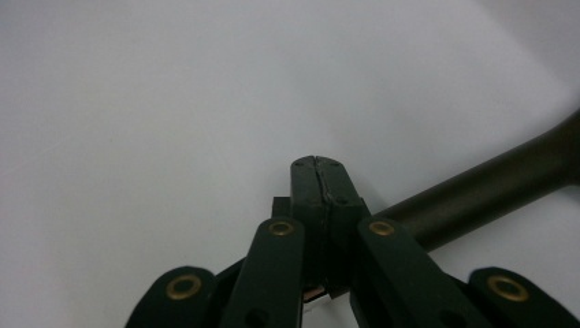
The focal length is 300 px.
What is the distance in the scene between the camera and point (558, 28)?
0.12 meters

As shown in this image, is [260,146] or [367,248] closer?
[367,248]

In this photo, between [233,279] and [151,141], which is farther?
[151,141]

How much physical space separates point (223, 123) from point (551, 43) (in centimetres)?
14.3

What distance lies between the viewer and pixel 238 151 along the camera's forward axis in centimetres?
12.9

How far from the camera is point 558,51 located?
0.12 m

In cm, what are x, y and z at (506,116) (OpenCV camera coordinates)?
(8.7, -1.9, 11.8)

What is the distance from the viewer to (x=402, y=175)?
4.61 inches

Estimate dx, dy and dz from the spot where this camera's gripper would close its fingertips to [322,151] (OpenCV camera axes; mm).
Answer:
(5, -12, 12)

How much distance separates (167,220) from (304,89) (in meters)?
0.08

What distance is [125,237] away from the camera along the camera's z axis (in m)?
0.12

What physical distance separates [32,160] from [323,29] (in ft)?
0.50

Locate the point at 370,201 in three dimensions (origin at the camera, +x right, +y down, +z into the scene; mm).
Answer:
(31, 15, 116)

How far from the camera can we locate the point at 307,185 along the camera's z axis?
0.278ft

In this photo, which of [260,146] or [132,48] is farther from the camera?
[132,48]

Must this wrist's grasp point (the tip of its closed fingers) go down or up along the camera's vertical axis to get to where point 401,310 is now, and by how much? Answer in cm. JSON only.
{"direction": "down", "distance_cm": 1.8}

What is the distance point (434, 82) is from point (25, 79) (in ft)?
0.66

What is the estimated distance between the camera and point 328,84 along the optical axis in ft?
0.43

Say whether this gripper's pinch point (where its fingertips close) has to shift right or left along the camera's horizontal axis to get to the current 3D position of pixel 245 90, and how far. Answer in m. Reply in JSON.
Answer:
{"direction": "left", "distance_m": 0.029}

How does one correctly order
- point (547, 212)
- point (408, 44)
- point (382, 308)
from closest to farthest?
1. point (382, 308)
2. point (547, 212)
3. point (408, 44)

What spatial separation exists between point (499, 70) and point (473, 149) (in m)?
0.04

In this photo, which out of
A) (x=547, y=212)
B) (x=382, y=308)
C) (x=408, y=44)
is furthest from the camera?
(x=408, y=44)

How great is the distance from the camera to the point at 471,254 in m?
0.11

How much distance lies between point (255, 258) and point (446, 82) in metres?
0.11

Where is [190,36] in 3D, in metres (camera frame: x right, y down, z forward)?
(-0.049, -0.063, 0.147)

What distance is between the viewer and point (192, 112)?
0.14 metres

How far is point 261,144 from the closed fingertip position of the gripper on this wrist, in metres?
0.03
